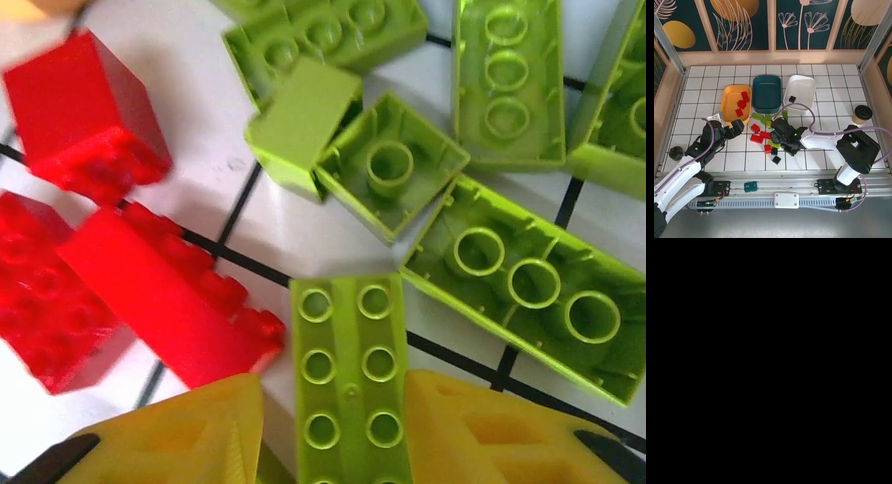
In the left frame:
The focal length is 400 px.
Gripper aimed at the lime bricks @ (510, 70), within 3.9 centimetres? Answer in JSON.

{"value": false}

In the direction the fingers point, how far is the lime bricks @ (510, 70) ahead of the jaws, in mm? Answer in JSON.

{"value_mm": 69}

